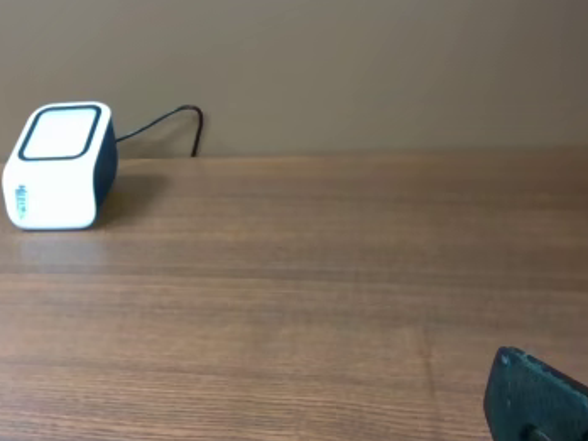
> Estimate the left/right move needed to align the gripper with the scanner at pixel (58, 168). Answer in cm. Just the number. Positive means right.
-15.5
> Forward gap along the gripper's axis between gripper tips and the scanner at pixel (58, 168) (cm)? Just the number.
38.9
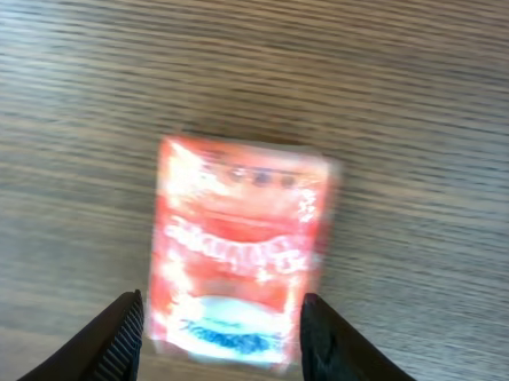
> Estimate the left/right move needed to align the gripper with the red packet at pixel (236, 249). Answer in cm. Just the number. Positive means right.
0.5
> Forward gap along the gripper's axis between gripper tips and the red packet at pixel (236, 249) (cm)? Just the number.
1.8
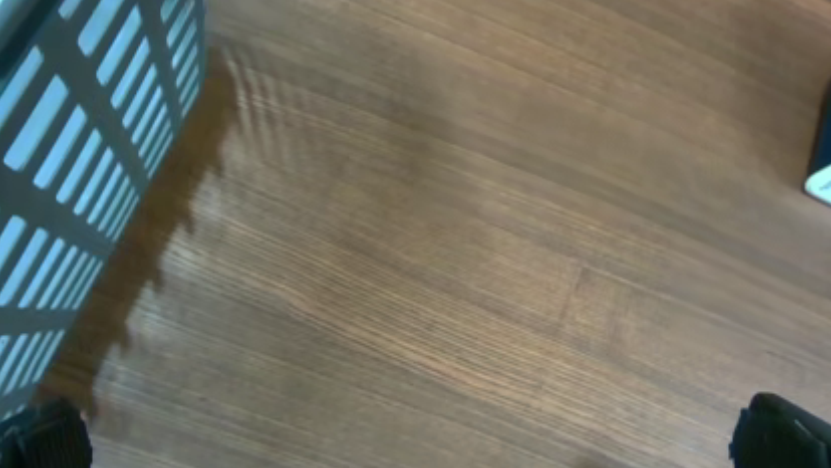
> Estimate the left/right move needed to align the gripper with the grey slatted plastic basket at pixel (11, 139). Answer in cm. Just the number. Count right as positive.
-9.7
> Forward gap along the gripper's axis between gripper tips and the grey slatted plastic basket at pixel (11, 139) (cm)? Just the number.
7.7
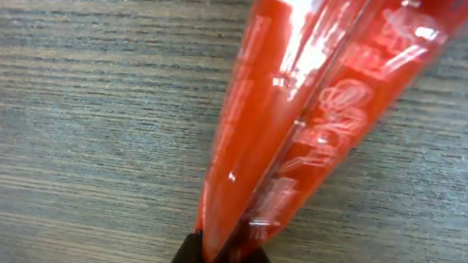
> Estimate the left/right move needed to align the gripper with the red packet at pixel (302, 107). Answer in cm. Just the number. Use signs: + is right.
1.7
